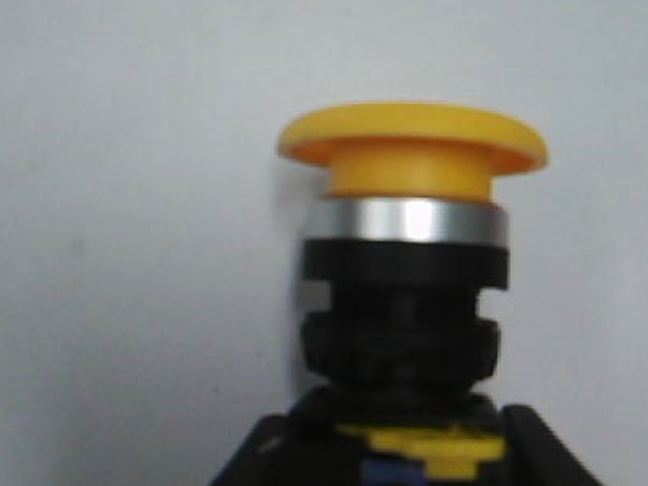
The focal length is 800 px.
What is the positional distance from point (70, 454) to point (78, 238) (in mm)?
34

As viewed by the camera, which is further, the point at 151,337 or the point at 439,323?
the point at 151,337

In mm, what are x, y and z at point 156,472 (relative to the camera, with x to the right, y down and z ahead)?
(-27, 38, 133)

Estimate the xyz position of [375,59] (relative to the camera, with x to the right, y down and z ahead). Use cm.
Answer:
(0.9, -3.2, 13.8)

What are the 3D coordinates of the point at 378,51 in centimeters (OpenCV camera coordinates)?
(0.9, -3.3, 13.8)

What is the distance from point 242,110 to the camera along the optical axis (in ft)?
0.442

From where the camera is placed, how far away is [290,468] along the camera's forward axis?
96mm

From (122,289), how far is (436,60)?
66mm

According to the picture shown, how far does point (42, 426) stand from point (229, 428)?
29 mm

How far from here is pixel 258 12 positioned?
0.442 feet

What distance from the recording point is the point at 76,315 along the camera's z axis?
5.16 inches

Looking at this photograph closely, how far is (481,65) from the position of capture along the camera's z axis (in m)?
0.140

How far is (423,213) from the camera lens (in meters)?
0.100

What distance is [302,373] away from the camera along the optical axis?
0.448ft

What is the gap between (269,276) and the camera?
0.136 metres

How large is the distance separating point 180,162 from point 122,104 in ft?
0.042

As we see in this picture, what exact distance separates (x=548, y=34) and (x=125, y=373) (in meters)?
0.094

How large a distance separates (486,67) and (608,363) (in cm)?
5.9

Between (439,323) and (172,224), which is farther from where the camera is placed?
(172,224)

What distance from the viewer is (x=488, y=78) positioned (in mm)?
141

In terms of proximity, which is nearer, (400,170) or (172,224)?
(400,170)
